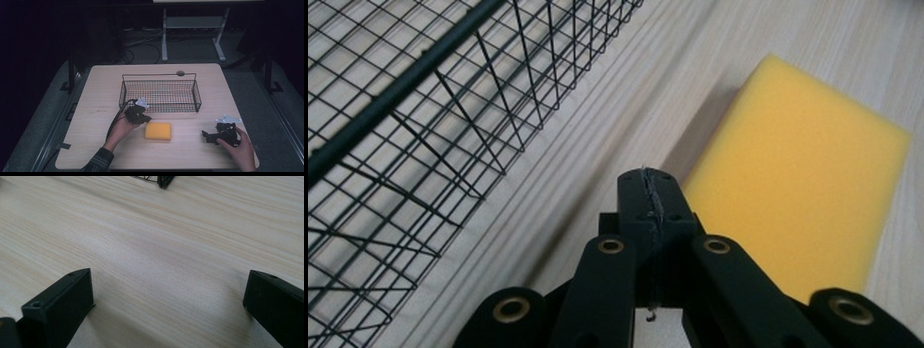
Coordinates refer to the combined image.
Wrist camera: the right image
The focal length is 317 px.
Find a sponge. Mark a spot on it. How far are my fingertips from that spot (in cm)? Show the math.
Where the fingertips would meet: pixel (642, 195), depth ≈ 11.4 cm
Sponge: pixel (796, 190), depth ≈ 11.8 cm
Ahead = object depth - fingertip depth = 11.8 - 11.4 = 0.4 cm
Right of the fingertips ≈ 5.8 cm
Down from the fingertips ≈ -0.1 cm
Straight-line distance = sqrt(ahead^2 + right^2 + down^2) = sqrt(0.4^2 + 5.8^2 + (-0.1)^2) = 5.8 cm
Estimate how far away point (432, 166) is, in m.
0.135
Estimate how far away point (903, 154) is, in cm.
12.9
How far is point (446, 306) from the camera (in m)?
0.119
